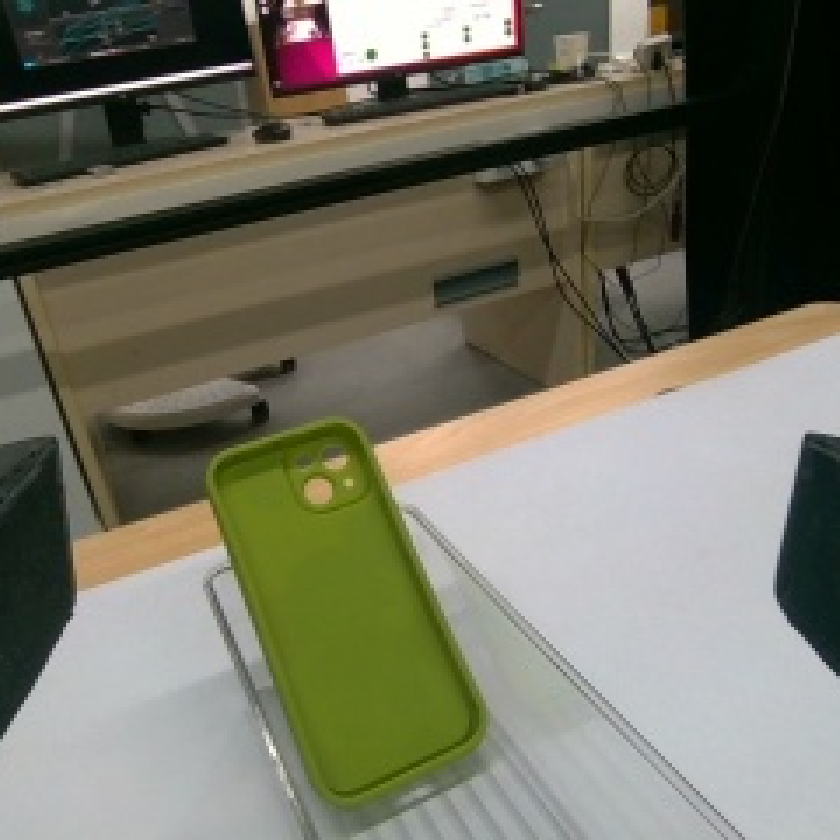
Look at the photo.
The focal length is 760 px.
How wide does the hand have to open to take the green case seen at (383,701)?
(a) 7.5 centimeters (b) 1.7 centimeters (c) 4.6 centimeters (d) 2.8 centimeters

a

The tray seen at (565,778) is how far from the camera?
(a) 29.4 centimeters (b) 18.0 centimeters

a

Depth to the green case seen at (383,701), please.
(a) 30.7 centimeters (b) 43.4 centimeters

a

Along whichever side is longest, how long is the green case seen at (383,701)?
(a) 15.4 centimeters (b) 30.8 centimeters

a

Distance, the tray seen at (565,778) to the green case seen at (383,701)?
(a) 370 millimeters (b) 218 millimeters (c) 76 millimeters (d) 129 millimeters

c

